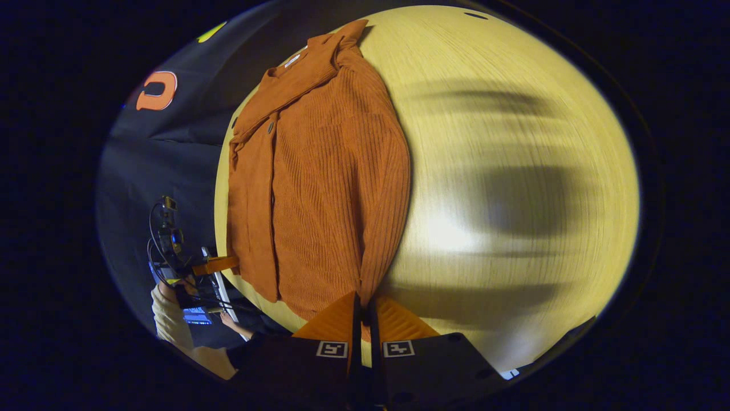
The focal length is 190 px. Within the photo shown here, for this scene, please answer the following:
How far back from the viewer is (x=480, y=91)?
94mm

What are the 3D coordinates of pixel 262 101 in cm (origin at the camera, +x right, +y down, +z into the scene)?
(-21.1, -25.0, 26.4)

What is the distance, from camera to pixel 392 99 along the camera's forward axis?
0.139 metres

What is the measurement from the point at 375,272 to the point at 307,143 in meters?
0.161

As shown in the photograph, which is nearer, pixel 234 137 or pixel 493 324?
pixel 493 324

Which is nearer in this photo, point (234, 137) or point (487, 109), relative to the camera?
point (487, 109)

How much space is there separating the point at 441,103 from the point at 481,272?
0.474ft

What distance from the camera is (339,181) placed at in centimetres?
14.7

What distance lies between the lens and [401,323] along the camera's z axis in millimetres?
84

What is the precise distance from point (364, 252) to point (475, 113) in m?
0.148

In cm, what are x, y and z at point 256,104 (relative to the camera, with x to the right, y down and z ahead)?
(-23.9, -26.2, 28.2)

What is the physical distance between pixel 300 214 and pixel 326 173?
0.058 metres

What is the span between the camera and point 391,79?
0.459 ft

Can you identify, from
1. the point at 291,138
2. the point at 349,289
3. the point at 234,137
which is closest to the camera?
the point at 349,289

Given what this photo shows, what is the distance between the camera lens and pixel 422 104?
4.84 inches

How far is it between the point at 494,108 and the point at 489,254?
4.69 inches

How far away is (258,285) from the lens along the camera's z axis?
245 millimetres

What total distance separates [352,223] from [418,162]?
71 millimetres

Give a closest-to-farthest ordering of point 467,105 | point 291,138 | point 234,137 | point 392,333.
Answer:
point 392,333, point 467,105, point 291,138, point 234,137

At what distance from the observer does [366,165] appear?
0.135m

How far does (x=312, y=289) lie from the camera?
166mm

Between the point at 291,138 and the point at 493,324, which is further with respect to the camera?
the point at 291,138

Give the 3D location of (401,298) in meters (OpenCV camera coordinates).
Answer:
(0.028, 0.078, 0.127)
